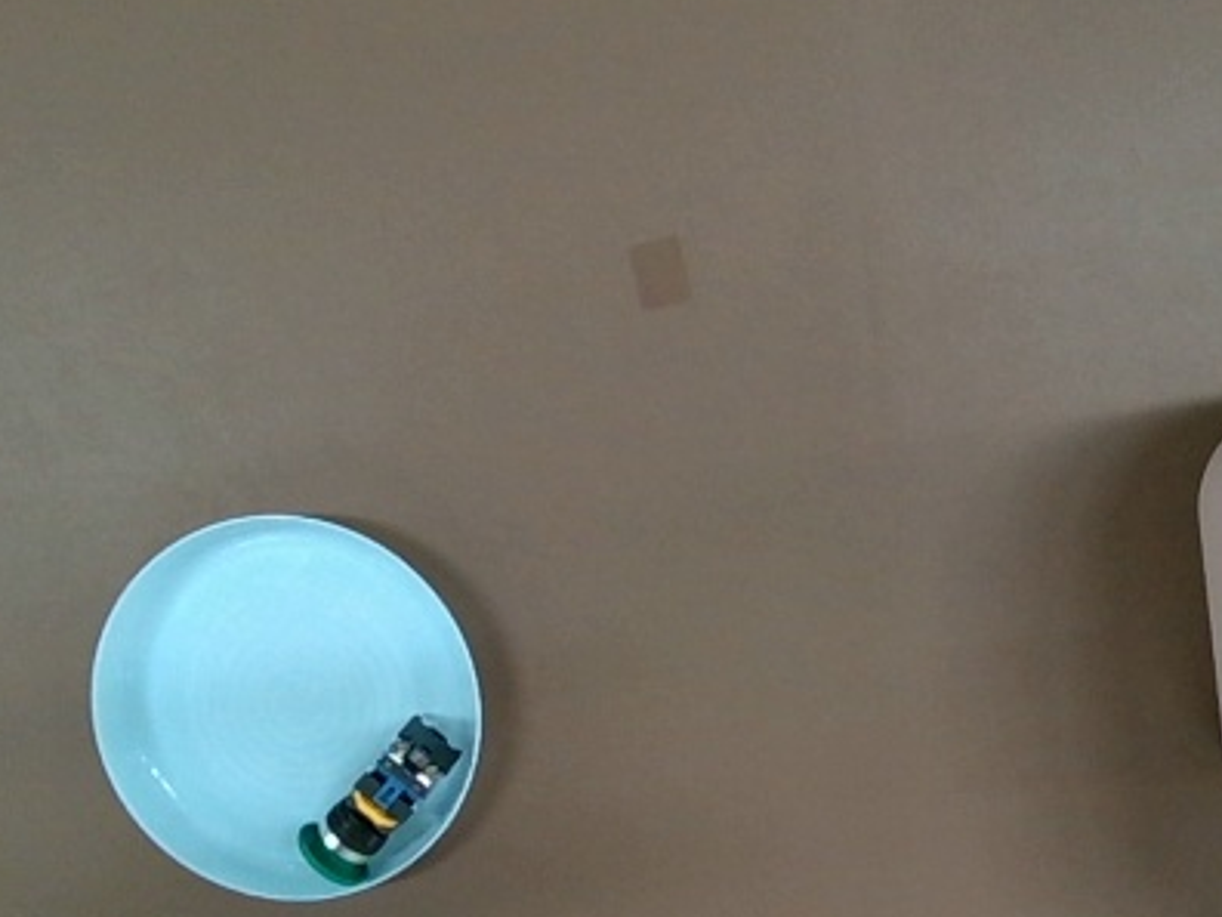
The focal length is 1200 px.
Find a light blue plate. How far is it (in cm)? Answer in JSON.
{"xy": [270, 653], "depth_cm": 57.1}
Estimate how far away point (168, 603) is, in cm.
56.9
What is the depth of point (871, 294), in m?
0.539
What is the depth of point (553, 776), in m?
0.577
